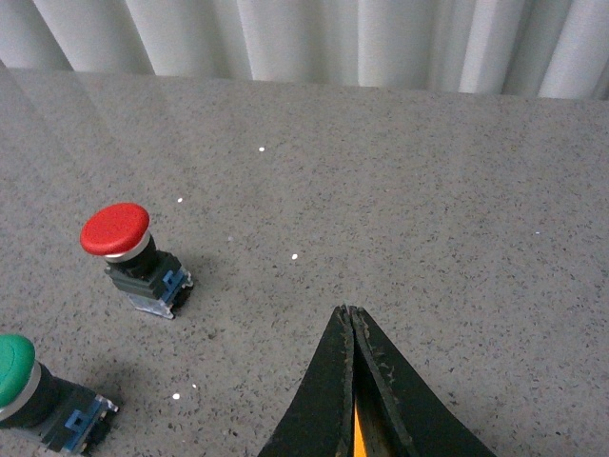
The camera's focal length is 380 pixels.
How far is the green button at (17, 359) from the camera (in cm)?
16.5
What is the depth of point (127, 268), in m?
0.217
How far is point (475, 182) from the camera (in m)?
0.309
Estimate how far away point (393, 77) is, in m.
0.436
